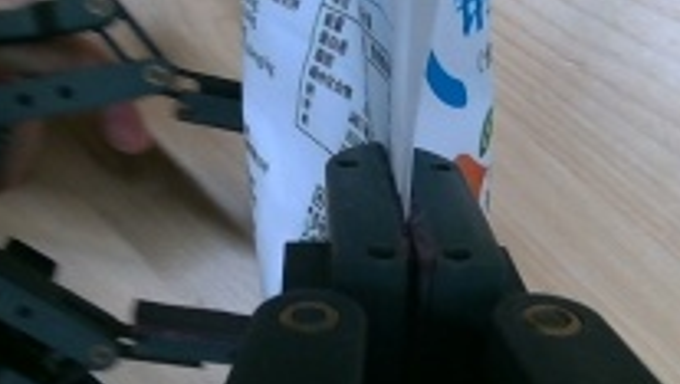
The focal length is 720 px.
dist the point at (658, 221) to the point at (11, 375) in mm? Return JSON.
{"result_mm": 220}
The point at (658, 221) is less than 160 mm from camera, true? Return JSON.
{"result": false}
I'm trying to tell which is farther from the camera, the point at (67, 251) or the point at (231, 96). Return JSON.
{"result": "point at (67, 251)"}
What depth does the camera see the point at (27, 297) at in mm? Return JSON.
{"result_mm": 182}
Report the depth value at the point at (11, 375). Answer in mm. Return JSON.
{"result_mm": 184}
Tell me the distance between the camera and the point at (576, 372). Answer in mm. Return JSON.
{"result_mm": 65}
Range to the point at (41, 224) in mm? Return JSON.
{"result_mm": 279}
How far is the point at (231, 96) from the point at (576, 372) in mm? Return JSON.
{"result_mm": 142}
